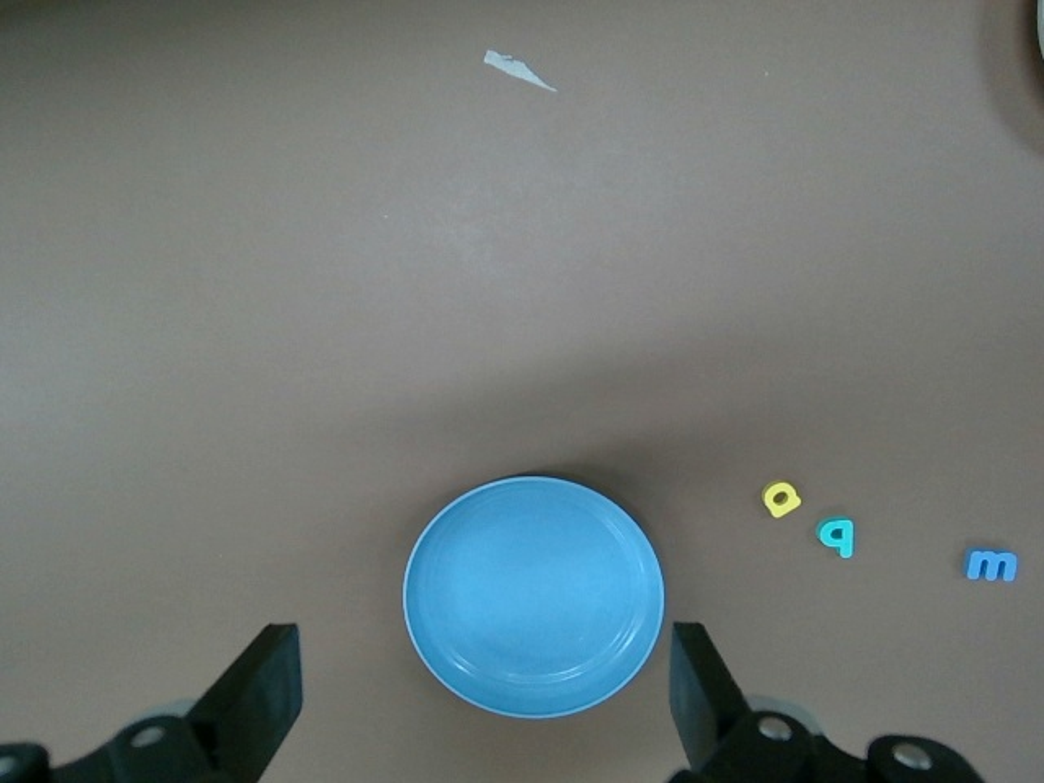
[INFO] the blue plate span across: 8 inches
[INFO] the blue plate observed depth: 19 inches
